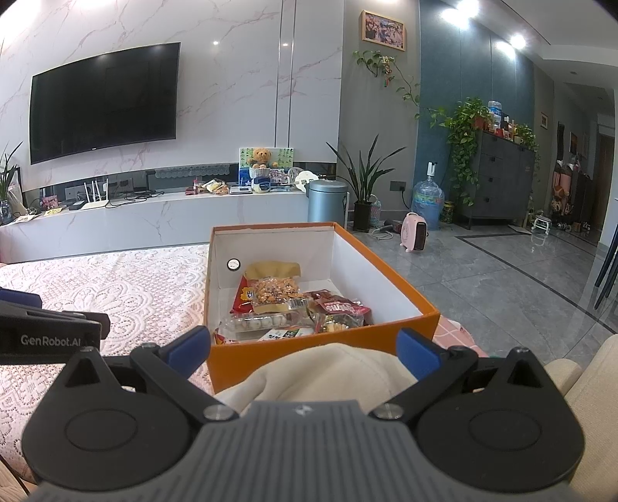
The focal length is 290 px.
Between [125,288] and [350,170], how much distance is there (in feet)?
6.210

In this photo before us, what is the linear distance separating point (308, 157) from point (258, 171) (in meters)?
0.443

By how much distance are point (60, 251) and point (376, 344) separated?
84.41 inches

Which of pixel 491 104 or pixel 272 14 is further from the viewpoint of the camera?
pixel 491 104

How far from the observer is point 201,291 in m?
0.479

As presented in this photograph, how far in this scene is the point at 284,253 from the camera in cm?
50.5

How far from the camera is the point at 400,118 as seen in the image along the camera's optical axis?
85.05 inches

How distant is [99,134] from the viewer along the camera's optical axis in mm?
1436

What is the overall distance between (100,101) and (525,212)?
13.982ft

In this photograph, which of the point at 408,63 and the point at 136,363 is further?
the point at 408,63

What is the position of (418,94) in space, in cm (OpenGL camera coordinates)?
(100.7, 147.5, -209.8)

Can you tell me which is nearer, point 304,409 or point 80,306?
point 304,409

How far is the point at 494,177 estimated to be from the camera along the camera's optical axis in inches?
92.02

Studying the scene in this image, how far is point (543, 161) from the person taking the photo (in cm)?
291.5

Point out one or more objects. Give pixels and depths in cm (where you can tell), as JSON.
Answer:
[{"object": "cream cloth", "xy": [328, 371], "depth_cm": 15.4}, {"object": "lace-covered table", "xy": [128, 294]}, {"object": "orange box", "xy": [238, 362], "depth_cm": 21.4}, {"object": "red packet", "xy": [342, 307], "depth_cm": 39.1}, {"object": "water jug", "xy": [427, 203]}, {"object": "pink heater", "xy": [415, 232], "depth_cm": 175.0}]

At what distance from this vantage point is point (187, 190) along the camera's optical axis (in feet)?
6.064

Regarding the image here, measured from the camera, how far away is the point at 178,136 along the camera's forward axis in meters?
1.713

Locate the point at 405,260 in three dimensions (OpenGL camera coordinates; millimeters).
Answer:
(624, 7, -1714)
